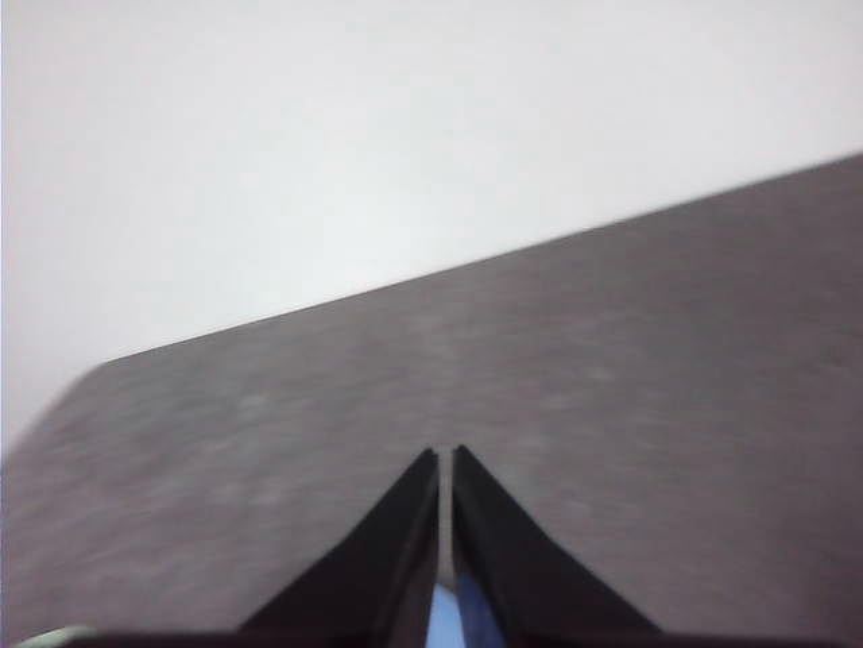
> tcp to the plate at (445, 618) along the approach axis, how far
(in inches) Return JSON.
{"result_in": 7}
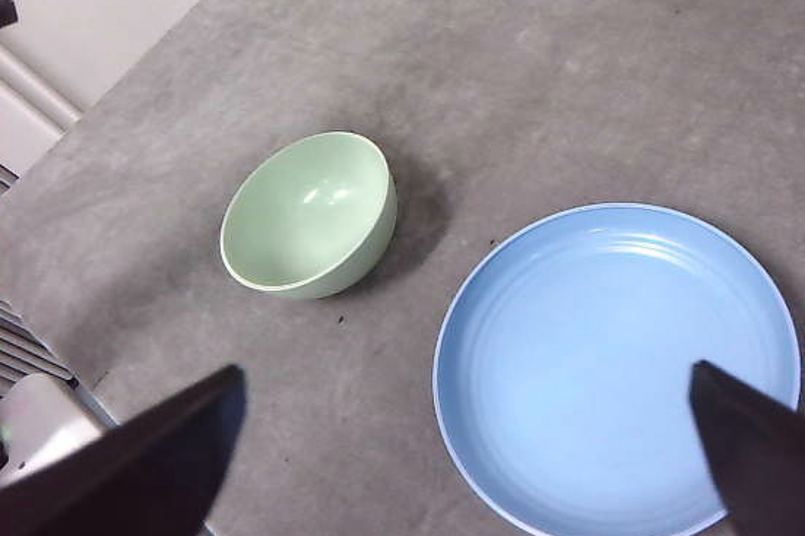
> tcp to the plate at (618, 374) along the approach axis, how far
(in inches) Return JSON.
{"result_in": 9}
